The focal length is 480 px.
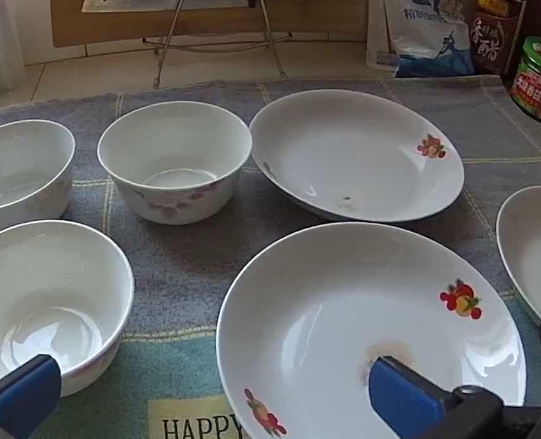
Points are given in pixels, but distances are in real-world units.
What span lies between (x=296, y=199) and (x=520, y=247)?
183 millimetres

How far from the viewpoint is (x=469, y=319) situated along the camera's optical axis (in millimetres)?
277

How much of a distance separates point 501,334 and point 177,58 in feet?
1.509

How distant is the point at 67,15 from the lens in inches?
17.19

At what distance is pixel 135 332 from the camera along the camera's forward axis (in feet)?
0.888

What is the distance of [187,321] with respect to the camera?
279 mm

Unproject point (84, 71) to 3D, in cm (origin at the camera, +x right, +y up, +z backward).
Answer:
(-21.9, 18.1, -51.9)

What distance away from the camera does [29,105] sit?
450 mm

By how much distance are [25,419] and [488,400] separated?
0.366 feet

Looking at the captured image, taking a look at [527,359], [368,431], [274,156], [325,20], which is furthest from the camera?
[325,20]

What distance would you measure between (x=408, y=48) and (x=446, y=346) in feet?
1.281

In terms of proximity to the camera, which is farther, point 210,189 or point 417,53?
point 417,53

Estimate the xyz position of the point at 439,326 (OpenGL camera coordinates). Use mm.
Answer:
(109, -66, -284)

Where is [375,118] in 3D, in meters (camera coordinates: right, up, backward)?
(0.099, 0.095, -0.430)

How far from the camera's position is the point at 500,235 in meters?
0.316

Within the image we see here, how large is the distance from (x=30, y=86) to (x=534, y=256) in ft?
1.798

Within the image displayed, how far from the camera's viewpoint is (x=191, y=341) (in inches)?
10.62

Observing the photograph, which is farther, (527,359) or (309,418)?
(527,359)

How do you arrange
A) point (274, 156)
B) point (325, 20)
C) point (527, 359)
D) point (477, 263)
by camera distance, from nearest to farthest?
1. point (527, 359)
2. point (477, 263)
3. point (274, 156)
4. point (325, 20)

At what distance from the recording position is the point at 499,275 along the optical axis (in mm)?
327

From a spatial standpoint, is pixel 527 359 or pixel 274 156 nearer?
pixel 527 359

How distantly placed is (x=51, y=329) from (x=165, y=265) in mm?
88

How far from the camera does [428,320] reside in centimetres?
28.7
